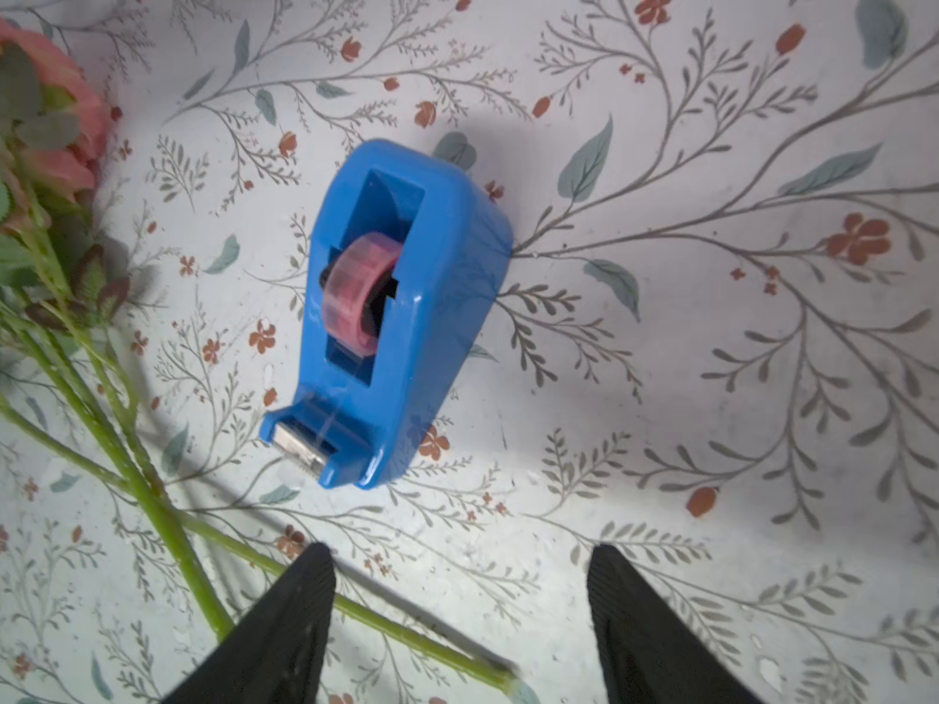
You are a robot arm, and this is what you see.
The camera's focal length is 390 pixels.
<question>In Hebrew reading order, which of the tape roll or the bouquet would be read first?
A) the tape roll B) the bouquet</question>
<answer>A</answer>
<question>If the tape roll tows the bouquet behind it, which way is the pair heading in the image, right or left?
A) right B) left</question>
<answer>A</answer>
